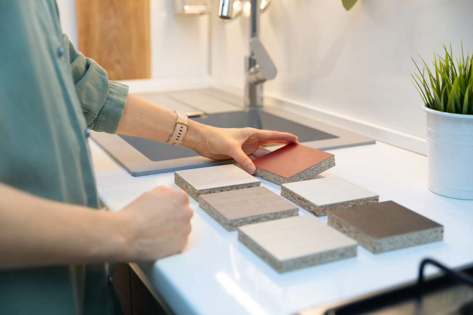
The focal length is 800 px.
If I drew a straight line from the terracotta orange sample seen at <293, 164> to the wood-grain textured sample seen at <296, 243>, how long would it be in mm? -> 261
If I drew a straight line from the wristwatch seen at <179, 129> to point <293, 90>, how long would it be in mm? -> 492
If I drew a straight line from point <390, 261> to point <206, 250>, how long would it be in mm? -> 216
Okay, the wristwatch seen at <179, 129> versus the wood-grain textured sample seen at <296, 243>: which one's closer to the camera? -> wood-grain textured sample
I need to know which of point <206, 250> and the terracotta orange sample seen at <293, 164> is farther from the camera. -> terracotta orange sample seen at <293, 164>
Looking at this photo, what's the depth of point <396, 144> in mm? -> 1368
